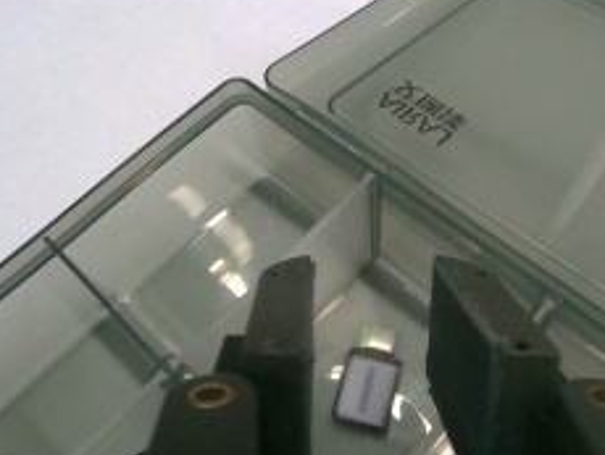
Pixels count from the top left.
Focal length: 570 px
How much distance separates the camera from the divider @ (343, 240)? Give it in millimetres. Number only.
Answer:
143
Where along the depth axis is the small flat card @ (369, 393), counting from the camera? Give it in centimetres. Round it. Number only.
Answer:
15
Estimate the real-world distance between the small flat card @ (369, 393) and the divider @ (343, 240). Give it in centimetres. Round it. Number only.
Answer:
4
